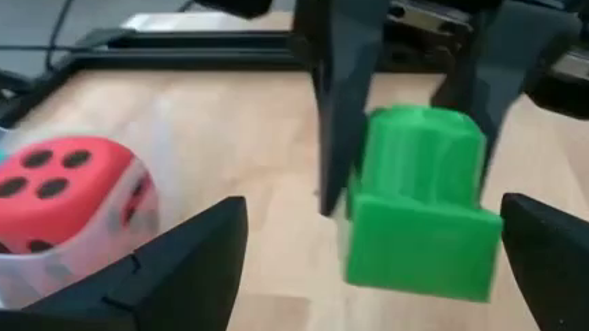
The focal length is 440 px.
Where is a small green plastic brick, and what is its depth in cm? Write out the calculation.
Location: (422, 238)
Opposite edges: (414, 291), (438, 108)
Apparent size = √((438 - 414)² + (291 - 108)²) = 185 px
Real size ≈ 4.6 cm
Distance = focal length · real size / apparent size = 440 · 4.6 / 185 = 10.9 cm
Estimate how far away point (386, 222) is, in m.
0.10
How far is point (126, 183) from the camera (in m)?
0.26
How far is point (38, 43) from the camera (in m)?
2.78
